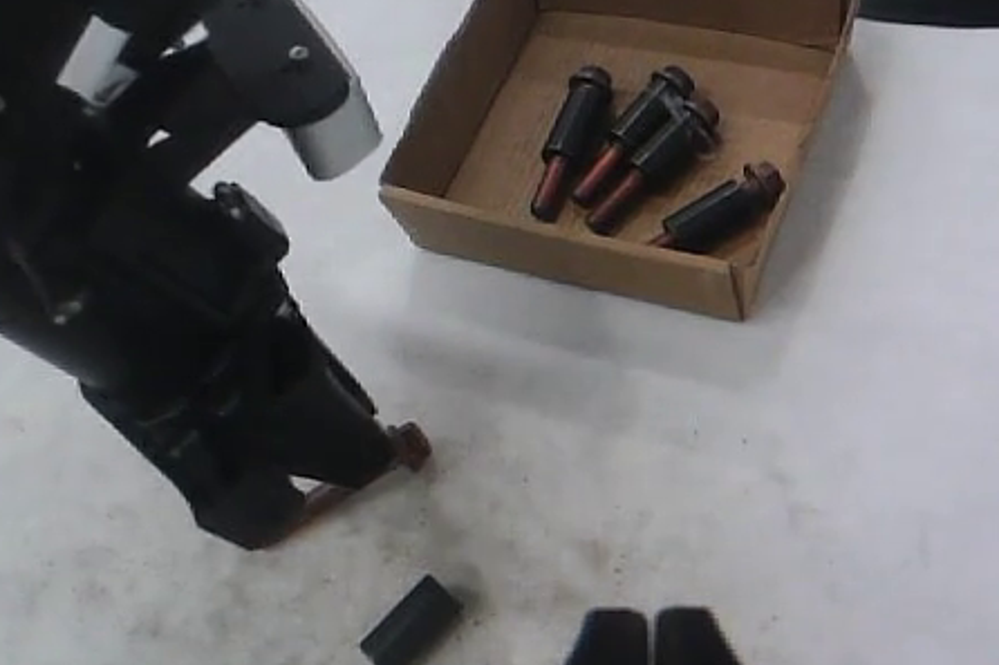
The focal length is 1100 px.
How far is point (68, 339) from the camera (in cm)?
28.5
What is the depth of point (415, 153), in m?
0.459
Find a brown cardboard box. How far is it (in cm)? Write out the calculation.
Pixel: (760, 25)
Opposite edges: (439, 59), (805, 150)
Apparent size = √((805 - 439)² + (150 - 59)²) = 377 px
Real size ≈ 16.0 cm
Distance = focal length · real size / apparent size = 1100 · 16.0 / 377 = 46.7 cm
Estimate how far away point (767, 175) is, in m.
0.435
